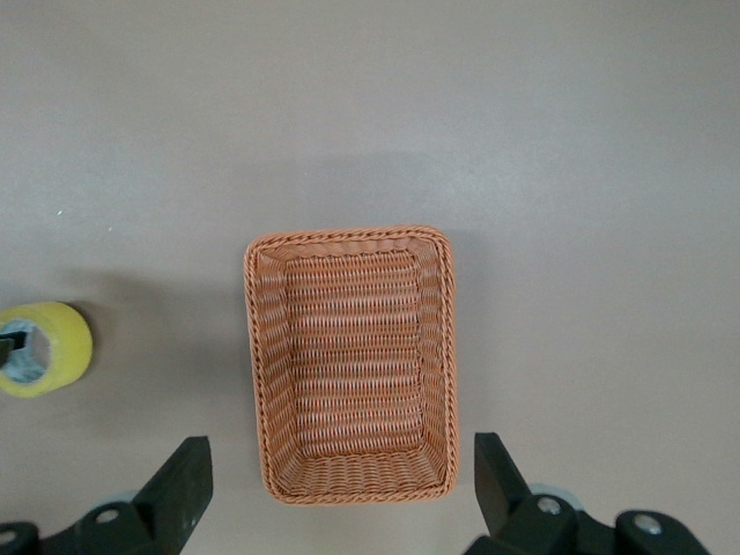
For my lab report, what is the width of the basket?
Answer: 24.1 centimetres.
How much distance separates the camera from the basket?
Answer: 58.2 centimetres.
